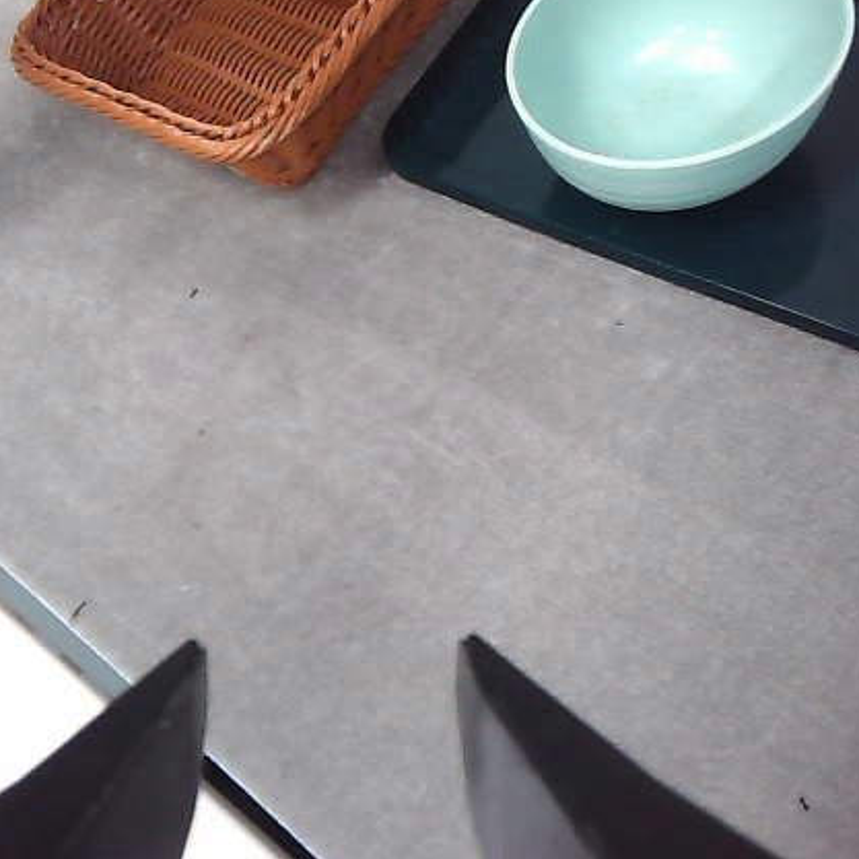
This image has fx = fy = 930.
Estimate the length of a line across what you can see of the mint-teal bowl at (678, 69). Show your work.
Actual span ≈ 11.1 cm
Edge pixels: (505, 83), (835, 83)
Apparent span = 835 − 505 = 330 px
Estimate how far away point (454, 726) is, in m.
0.321
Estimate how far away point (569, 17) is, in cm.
37.9
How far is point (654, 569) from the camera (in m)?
0.321
